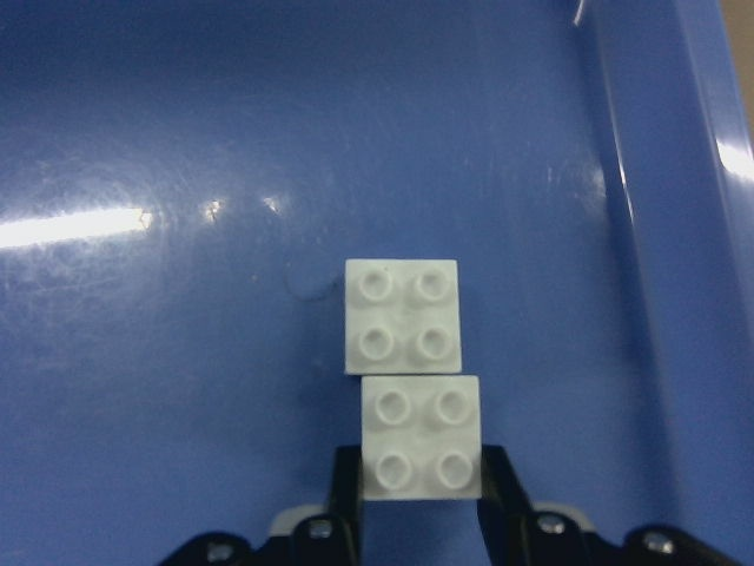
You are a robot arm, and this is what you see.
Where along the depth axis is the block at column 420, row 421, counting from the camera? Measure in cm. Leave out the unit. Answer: 14.3
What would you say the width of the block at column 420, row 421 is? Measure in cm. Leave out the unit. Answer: 3.1
